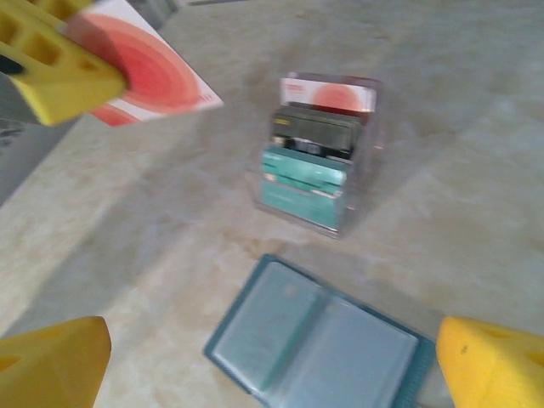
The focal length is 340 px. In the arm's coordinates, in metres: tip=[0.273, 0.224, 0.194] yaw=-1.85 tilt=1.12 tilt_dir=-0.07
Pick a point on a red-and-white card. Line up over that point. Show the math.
Red-and-white card: at (149, 71)
Spot straight below the gripper: (373, 399)
Offset right in the picture ≈ -0.038 m
Offset up in the picture ≈ 0.097 m
Picture right, in the arm's axes = (cos(yaw), sin(yaw)) = (cos(-1.85), sin(-1.85)) = (-0.276, -0.961)
Picture up, in the arm's axes = (-sin(yaw), cos(yaw)) = (0.961, -0.276)
Move = offset right · picture right + offset up · picture up = -0.038 · (-0.276, -0.961) + 0.097 · (0.961, -0.276) = (0.104, 0.010) m
New position = tip + move = (0.273, 0.224) + (0.104, 0.010) = (0.377, 0.234) m
Length of the move = √(0.104² + 0.010²) = 0.104 m
Lined up before the move (within 0.02 m)? 0.104 ≥ 0.02, so no
